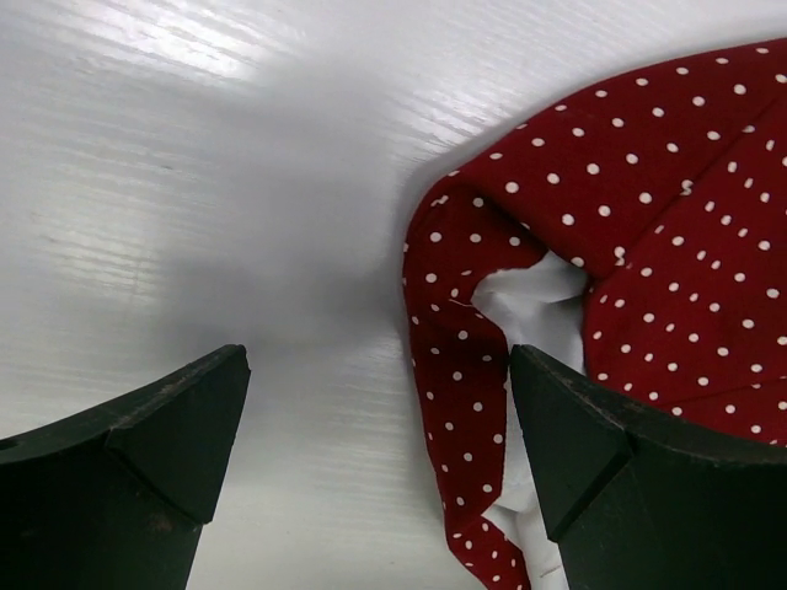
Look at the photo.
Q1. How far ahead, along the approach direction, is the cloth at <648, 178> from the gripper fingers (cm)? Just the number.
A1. 3.7

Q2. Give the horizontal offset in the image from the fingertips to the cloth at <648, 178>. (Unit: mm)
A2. 81 to the right

